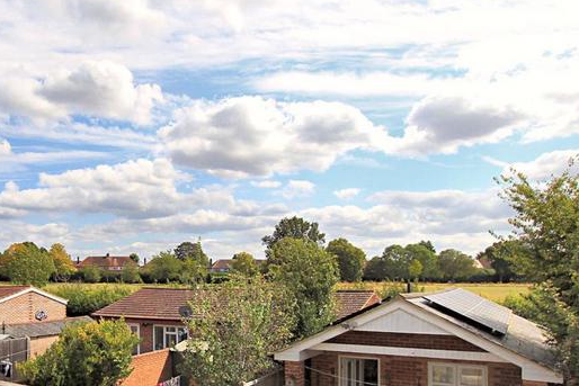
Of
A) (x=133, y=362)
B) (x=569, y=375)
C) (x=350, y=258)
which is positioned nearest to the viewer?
(x=569, y=375)

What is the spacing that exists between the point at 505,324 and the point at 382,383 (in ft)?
11.3

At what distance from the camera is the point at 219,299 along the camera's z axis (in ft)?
49.3

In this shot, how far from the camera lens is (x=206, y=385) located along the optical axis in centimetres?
1421

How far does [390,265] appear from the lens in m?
54.8

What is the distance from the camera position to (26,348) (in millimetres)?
20680

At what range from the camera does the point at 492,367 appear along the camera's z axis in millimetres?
11924

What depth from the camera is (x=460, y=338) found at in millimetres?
11637

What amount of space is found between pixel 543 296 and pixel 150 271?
150 feet

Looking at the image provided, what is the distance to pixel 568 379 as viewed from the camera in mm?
10669

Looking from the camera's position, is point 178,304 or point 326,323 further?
point 178,304

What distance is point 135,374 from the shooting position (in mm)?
16708

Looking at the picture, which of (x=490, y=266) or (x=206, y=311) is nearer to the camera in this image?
(x=206, y=311)

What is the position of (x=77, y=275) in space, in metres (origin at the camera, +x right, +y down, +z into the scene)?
(-21.35, 8.20, 53.79)

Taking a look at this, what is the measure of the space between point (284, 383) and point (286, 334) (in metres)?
2.06

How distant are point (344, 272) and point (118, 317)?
3770 cm

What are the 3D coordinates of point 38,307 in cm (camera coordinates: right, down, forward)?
(-1314, 599, 2751)

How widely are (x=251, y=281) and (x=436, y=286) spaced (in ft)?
68.1

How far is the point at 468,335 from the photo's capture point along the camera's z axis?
1133 centimetres

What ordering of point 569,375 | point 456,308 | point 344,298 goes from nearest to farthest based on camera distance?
point 569,375
point 456,308
point 344,298

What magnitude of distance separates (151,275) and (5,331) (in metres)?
29.3

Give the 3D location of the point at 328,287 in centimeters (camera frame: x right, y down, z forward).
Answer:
(111, 296, 1777)
